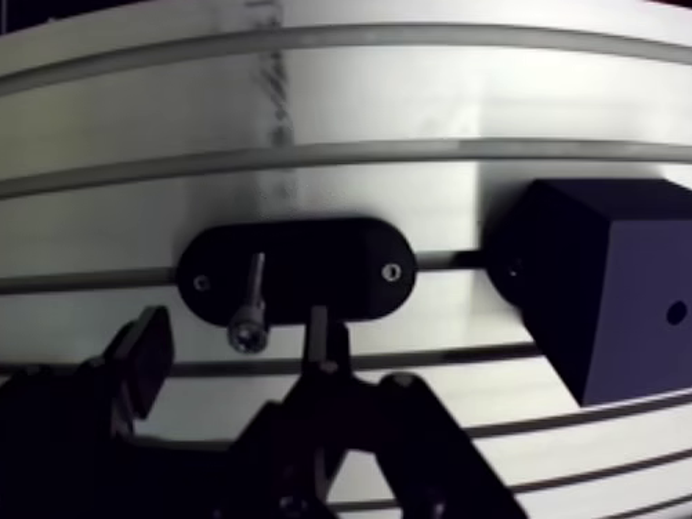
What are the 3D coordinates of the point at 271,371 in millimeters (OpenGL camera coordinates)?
(-36, -55, -254)

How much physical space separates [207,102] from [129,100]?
0.116 ft

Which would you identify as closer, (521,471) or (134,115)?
(134,115)

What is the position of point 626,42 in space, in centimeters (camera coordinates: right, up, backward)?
(13.3, 10.4, -21.0)

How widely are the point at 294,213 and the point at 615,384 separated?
15.0 centimetres

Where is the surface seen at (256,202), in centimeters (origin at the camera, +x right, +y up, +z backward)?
(-3.8, 2.5, -22.4)

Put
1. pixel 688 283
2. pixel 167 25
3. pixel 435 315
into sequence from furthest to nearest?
pixel 435 315
pixel 167 25
pixel 688 283

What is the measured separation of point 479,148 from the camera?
22.7 cm

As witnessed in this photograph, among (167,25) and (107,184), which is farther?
(107,184)

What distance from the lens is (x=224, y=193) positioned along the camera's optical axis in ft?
0.73

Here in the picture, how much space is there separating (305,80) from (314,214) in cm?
5.7

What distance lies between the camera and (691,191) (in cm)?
20.1

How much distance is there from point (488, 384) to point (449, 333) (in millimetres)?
39

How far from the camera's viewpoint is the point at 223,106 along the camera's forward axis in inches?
8.25

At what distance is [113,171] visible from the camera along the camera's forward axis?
22.2cm

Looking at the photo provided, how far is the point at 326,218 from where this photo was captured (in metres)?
0.23

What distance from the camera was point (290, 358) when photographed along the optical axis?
25.2 cm

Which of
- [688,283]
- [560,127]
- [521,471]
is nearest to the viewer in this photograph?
[688,283]

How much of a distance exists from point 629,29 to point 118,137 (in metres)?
0.24

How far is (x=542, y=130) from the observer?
21.8cm

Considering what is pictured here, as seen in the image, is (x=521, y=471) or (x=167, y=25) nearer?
(x=167, y=25)

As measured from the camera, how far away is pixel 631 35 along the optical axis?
20.3 cm

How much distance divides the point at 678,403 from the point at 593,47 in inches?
8.68
